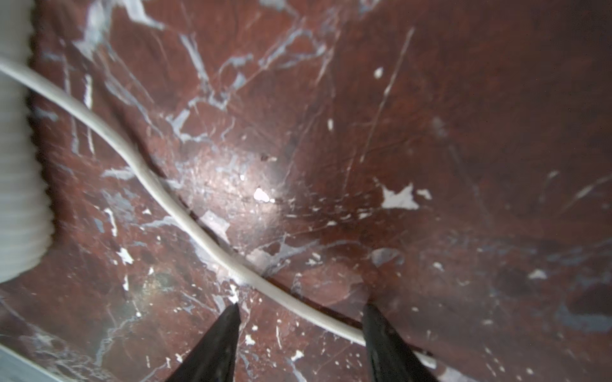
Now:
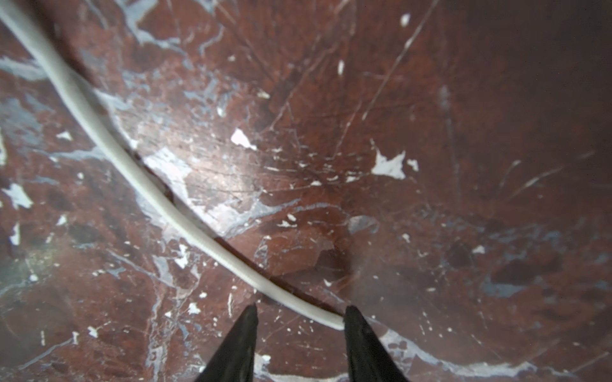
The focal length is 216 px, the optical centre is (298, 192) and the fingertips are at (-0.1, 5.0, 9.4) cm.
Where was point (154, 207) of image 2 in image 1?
[208, 256]
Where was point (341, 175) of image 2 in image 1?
[353, 213]
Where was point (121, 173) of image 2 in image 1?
[183, 233]
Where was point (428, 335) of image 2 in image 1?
[501, 376]
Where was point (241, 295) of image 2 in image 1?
[286, 328]
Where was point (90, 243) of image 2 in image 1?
[169, 287]
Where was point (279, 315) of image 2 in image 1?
[324, 348]
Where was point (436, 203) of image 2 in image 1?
[463, 228]
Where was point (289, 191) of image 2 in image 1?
[309, 233]
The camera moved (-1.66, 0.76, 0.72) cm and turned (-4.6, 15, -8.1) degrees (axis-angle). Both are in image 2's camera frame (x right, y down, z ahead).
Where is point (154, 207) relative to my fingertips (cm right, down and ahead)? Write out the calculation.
Same point in image 1: (208, 256)
Lens distortion: small
With the camera's turn undone = (208, 256) rotated by (4.6, -15, 8.1) degrees = (126, 227)
Disparity in x = 126 - 154 = -28 px
Pixels from centre = 126 - 298 = -172 px
Depth = (focal length * move right - pixels from centre * move ahead) / disparity = (216 * (-1.66) - (-172) * 0.72) / (-28) = (-358.56 - (-123.84)) / (-28) = -234.72 / (-28) = 8.4 cm
Right of the camera = (x - centre x) * depth / focal length = (154 - 298) * 8.4 / 216 = -5.6 cm
Down from the camera = (y - centre y) * depth / focal length = (207 - 192) * 8.4 / 216 = 0.6 cm
Offset = (right, down, depth) - fingertips = (-5.6, 0.6, 8.4) - (-0.1, 5.0, 9.4) = (-5.5, -4.4, -1.0) cm
Is that point where the fingertips would close? no
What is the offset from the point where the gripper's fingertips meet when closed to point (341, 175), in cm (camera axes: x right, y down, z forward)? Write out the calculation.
Same point in image 1: (353, 213)
Lens distortion: small
With the camera's turn undone = (353, 213) rotated by (4.6, -15, 8.1) degrees = (293, 199)
Disparity in x = 293 - 341 = -48 px
Pixels from centre = 293 - 298 = -5 px
Depth = (focal length * move right - pixels from centre * move ahead) / disparity = (216 * (-1.66) - (-5) * 0.72) / (-48) = (-358.56 - (-3.6)) / (-48) = -354.96 / (-48) = 7.4 cm
Right of the camera = (x - centre x) * depth / focal length = (341 - 298) * 7.4 / 216 = 1.5 cm
Down from the camera = (y - centre y) * depth / focal length = (175 - 192) * 7.4 / 216 = -0.6 cm
Offset = (right, down, depth) - fingertips = (1.5, -0.6, 7.4) - (-0.1, 5.0, 9.4) = (1.6, -5.6, -2.0) cm
Is that point where the fingertips would close? no
